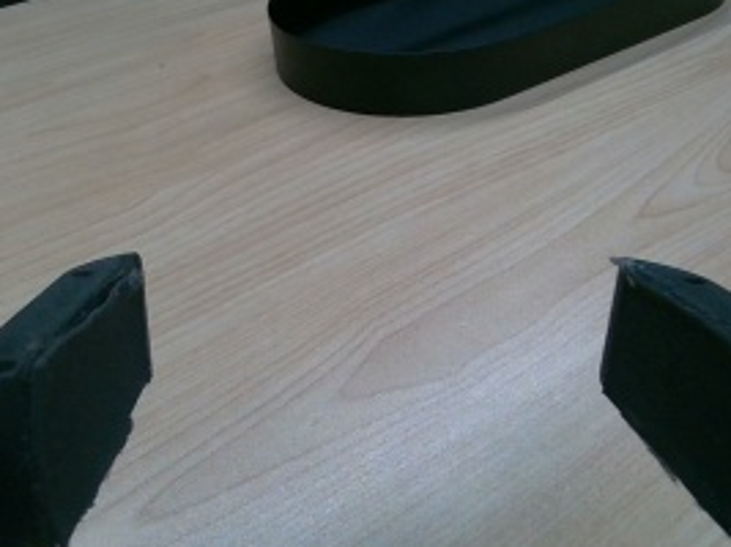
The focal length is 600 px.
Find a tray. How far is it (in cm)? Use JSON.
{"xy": [436, 23], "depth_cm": 34.6}
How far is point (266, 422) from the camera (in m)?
0.163
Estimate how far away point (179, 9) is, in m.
0.415
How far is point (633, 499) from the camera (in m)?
0.138
